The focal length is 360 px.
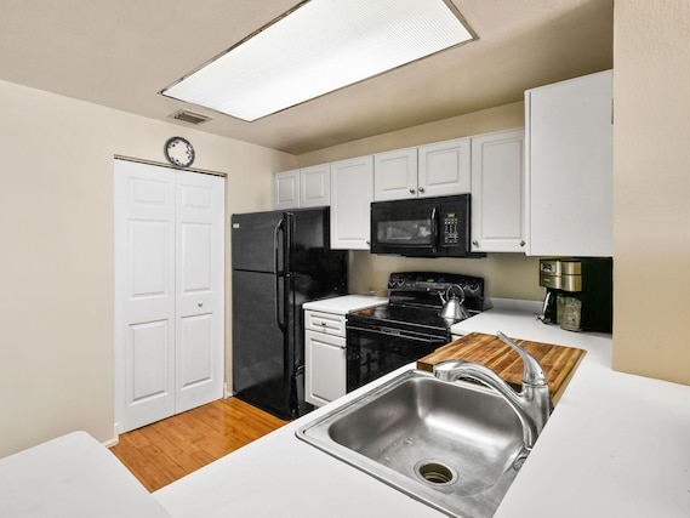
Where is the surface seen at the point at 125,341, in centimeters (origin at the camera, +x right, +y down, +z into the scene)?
(-164, 61, 260)

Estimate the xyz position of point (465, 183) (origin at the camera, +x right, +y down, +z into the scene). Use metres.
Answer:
(0.79, -0.50, 2.42)

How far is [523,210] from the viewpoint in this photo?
7.23ft

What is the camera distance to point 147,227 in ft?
8.83

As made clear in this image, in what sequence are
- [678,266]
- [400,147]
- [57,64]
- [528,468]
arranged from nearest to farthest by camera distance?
[528,468]
[678,266]
[57,64]
[400,147]

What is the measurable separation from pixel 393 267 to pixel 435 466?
214 centimetres

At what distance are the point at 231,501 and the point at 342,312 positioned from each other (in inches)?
77.2

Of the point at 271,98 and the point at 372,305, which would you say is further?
the point at 372,305

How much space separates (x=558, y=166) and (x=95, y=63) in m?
2.46

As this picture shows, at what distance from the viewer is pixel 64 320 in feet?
7.39

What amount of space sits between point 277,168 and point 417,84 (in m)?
1.81

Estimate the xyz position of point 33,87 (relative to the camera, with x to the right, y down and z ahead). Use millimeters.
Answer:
(-1892, -1037, 2086)

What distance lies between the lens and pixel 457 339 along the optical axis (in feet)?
6.33

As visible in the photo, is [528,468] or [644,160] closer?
[528,468]

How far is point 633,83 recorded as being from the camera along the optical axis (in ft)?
4.08

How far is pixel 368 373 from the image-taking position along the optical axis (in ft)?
7.95

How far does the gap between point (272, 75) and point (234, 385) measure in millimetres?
2551

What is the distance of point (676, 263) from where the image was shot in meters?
1.18

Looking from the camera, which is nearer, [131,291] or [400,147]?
[131,291]

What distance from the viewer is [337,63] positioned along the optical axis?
1868mm

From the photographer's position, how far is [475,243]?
2.40 m

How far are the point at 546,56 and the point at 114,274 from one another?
2.98 m

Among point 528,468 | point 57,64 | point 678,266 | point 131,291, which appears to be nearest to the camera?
point 528,468
